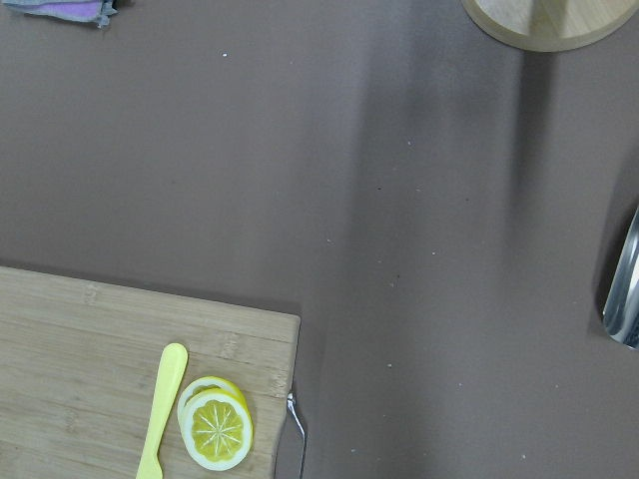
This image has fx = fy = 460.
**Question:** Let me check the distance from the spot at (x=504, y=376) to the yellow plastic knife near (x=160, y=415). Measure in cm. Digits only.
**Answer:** 27.4

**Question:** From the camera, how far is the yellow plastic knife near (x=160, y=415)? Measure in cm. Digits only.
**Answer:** 37.6

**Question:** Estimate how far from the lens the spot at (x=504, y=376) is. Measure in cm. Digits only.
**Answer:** 34.9

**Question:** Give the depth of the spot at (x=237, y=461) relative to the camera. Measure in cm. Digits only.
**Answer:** 35.0

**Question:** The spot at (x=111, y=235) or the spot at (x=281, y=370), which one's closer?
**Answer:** spot at (x=281, y=370)

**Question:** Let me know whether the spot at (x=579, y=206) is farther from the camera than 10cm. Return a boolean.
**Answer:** True

